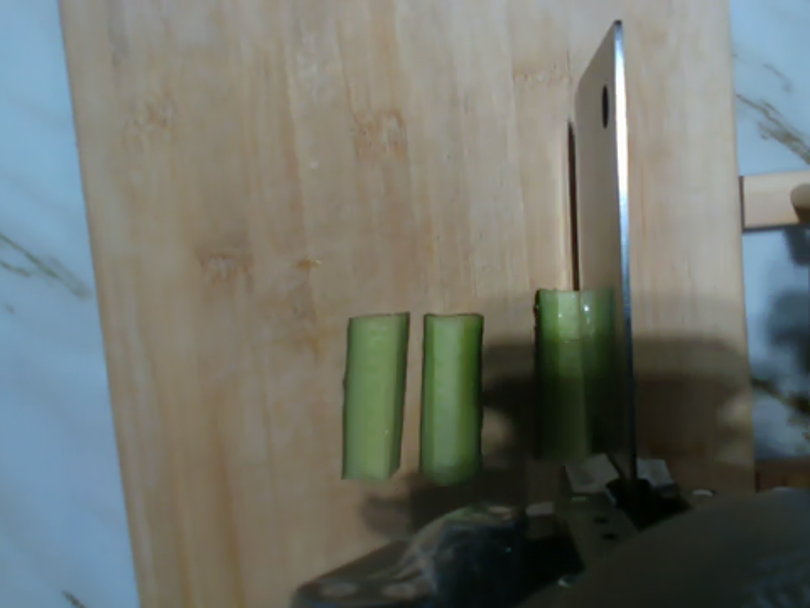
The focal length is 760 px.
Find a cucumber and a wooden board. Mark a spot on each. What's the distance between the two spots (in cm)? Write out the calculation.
Cucumber: pixel (375, 379), depth ≈ 27.2 cm
Wooden board: pixel (323, 137), depth ≈ 27.4 cm
Offset across the image ≈ 8.8 cm
Depth offset = 27.4 - 27.2 = 0.2 cm
Straight-line distance = √(offset across the image² + depth offset²) = √(8.8² + 0.2²) = 8.8 cm
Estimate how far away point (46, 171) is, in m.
0.291
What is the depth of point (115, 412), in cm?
28.2
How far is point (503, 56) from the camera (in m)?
0.271
